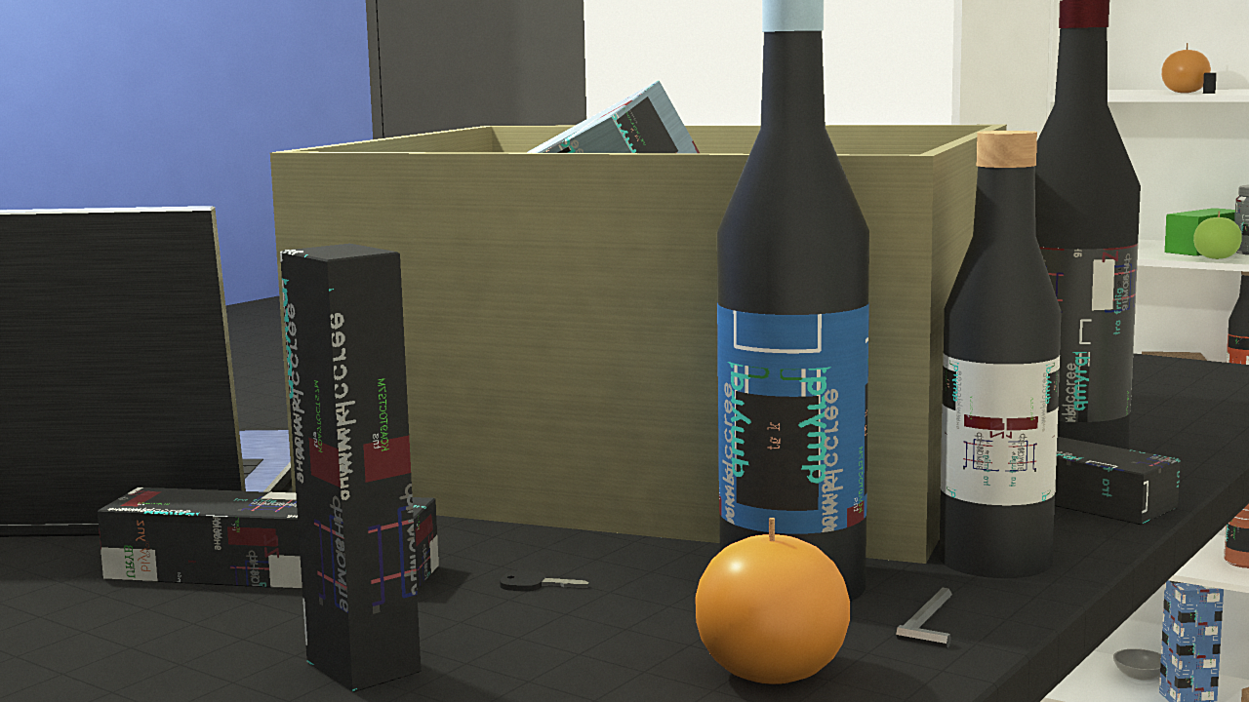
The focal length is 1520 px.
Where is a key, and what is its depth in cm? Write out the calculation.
Position in the image: (535, 581)
Endpoints: (500, 580), (584, 580)
Size in the image = 584 - 500 = 84 px
Actual size ~ 4.4 cm
Distance = focal length * actual size / size in the image = 1520 * 4.4 / 84 = 79.6 cm
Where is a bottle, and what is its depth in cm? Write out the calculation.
Position in the image: (794, 318)
Endpoints: (717, 300), (867, 300)
Size in the image = 867 - 717 = 150 px
Actual size ~ 7.4 cm
Distance = focal length * actual size / size in the image = 1520 * 7.4 / 150 = 75.0 cm
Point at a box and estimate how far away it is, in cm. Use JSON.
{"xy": [1114, 481], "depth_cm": 89.0}
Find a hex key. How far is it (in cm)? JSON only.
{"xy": [921, 618], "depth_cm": 73.4}
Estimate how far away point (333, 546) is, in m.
0.669
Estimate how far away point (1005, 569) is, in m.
0.799
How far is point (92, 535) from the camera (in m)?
0.905
